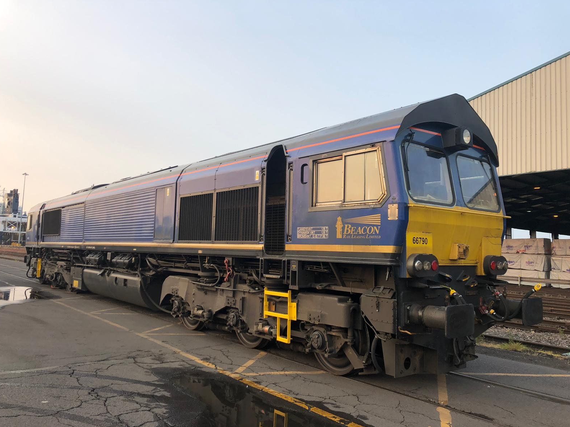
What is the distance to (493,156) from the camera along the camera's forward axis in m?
6.87

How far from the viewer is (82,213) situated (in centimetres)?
1450

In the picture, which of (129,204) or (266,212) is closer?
(266,212)

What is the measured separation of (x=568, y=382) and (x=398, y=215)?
4023mm

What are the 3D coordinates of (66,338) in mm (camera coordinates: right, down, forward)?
(-4417, 2532, 8202)

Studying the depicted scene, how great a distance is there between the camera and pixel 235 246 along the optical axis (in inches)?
303

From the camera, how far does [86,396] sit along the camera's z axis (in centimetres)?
517

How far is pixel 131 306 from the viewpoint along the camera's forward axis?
12.7 m

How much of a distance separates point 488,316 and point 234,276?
4.40 meters

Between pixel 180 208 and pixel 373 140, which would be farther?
pixel 180 208

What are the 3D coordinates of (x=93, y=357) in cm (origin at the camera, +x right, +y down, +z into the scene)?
(-328, 246, 695)

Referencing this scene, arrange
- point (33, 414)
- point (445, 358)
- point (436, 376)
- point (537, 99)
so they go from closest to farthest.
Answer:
1. point (33, 414)
2. point (445, 358)
3. point (436, 376)
4. point (537, 99)

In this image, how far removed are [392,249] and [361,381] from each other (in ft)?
7.17

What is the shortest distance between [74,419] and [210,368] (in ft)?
7.57

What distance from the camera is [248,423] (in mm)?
4605

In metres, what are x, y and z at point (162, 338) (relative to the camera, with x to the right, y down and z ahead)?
(-2.55, 2.60, 8.44)

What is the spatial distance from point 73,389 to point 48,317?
592 cm

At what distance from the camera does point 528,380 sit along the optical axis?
245 inches

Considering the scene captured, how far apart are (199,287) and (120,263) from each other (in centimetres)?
427

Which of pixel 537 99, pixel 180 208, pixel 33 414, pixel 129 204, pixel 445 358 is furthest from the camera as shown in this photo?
pixel 537 99

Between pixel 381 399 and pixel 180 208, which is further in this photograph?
pixel 180 208

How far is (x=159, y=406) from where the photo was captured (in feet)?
16.2

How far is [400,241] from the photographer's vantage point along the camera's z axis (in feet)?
16.6
